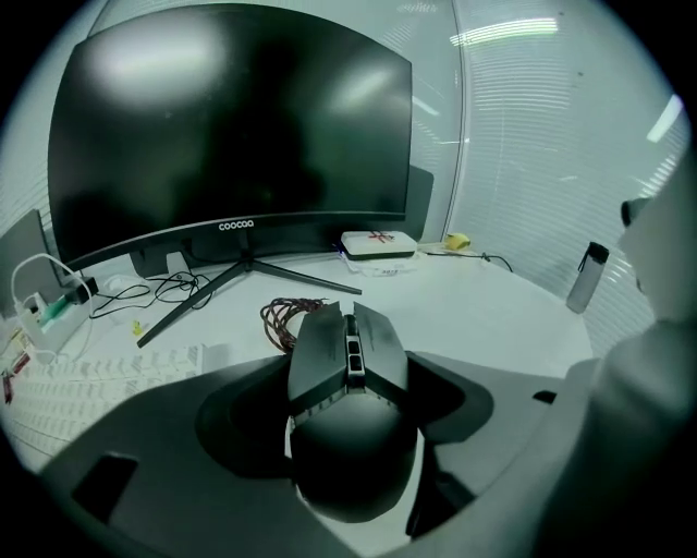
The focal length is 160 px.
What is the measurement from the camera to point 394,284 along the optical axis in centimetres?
30.4

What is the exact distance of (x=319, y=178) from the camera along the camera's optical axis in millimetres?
212

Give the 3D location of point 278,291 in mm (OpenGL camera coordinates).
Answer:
(-114, -24, -254)

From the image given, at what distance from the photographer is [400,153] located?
0.852ft

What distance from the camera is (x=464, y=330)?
0.203 m

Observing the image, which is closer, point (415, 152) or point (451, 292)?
point (451, 292)

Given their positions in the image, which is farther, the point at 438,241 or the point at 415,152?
the point at 438,241

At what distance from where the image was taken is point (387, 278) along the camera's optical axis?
1.066 feet

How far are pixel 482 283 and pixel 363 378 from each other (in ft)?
1.376

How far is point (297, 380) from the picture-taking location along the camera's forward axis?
0.241ft

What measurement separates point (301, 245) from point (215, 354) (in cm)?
26.2

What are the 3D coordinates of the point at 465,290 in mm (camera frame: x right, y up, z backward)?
(250, -30, -307)

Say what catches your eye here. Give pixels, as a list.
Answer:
- dark computer mouse [352,426]

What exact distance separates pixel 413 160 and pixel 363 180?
0.350 metres

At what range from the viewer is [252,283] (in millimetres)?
264

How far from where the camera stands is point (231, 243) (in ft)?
0.873

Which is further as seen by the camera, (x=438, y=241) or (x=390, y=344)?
(x=438, y=241)

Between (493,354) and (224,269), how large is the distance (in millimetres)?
457
